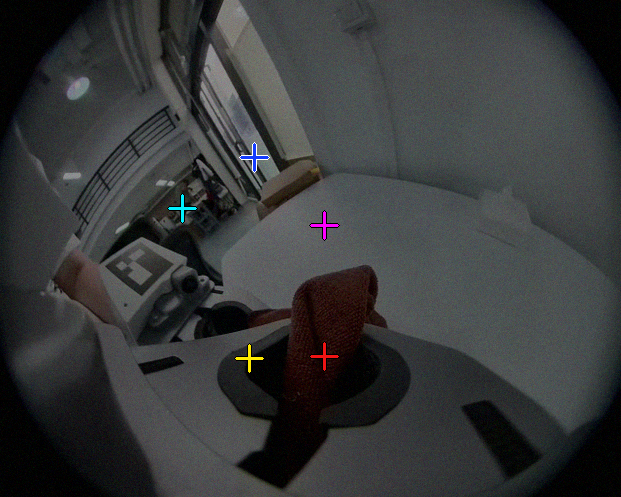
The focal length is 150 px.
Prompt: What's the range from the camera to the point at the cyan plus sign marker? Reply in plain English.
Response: The depth is 2.817 metres.

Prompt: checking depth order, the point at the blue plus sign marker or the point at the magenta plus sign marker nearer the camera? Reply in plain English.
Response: Going with the point at the magenta plus sign marker.

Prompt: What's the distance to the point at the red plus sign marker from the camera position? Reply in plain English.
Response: Approximately 0.048 metres.

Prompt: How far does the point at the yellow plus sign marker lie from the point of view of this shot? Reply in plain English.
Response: 0.042 metres, roughly.

